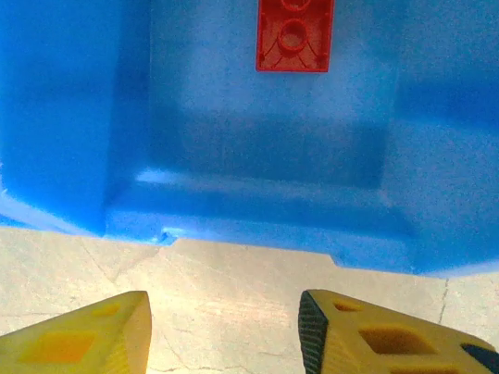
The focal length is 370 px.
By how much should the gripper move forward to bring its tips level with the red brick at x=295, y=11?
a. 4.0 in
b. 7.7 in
a
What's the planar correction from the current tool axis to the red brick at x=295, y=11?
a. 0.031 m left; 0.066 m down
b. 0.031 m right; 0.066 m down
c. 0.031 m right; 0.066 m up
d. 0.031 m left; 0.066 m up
c
